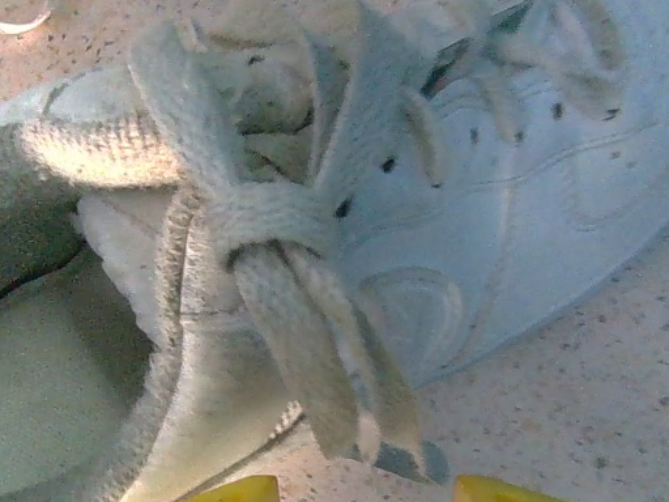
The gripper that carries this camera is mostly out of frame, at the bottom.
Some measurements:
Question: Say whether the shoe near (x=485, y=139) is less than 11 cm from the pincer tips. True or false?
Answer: True.

